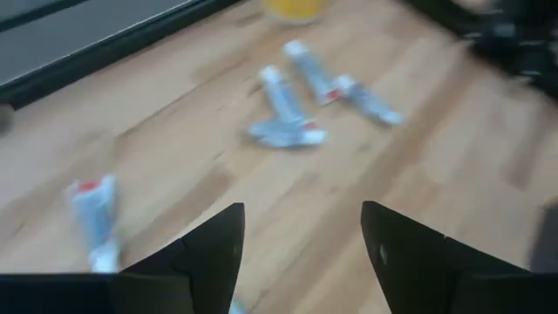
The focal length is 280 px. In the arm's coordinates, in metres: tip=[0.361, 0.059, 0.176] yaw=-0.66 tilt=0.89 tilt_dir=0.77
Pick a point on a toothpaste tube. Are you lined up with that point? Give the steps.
Toothpaste tube: pixel (305, 61)
Spot straight below the gripper: (259, 277)
Offset right in the image: about 0.049 m
Offset up in the image: about 0.266 m
Image right, in the arm's axes = (cos(yaw), sin(yaw)) = (cos(-0.66), sin(-0.66)) = (0.790, -0.613)
Image up, in the arm's axes = (-sin(yaw), cos(yaw)) = (0.613, 0.790)
Move = offset right * image right + offset up * image up = 0.049 * (0.790, -0.613) + 0.266 * (0.613, 0.790) = (0.202, 0.180) m
Target = tip + move = (0.361, 0.059) + (0.202, 0.180) = (0.563, 0.239) m
Distance to move = sqrt(0.202^2 + 0.180^2) = 0.271 m
Lined up (within 0.02 m)? 0.271 >= 0.02, so no
